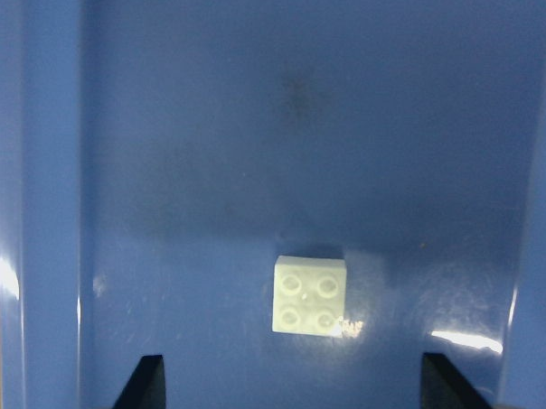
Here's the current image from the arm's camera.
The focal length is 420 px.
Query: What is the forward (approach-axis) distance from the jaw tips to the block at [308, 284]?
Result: ~0.035 meters
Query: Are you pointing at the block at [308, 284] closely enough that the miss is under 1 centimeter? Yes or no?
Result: no
